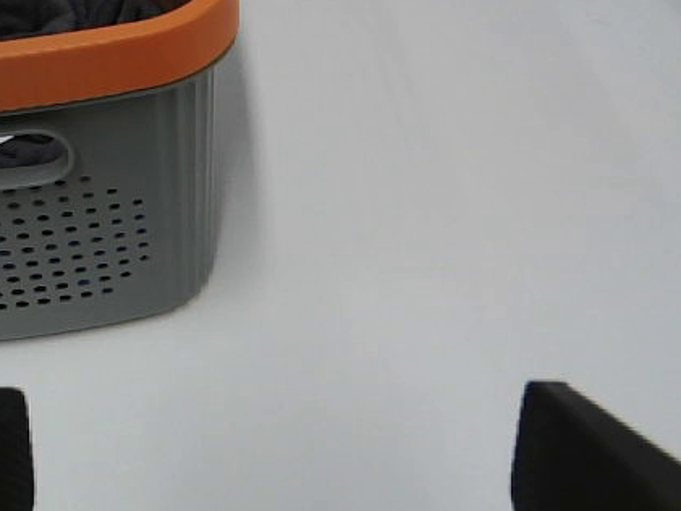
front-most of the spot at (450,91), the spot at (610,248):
spot at (610,248)
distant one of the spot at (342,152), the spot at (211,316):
spot at (342,152)
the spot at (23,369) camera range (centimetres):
40.4
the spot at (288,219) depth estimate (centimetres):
48.9
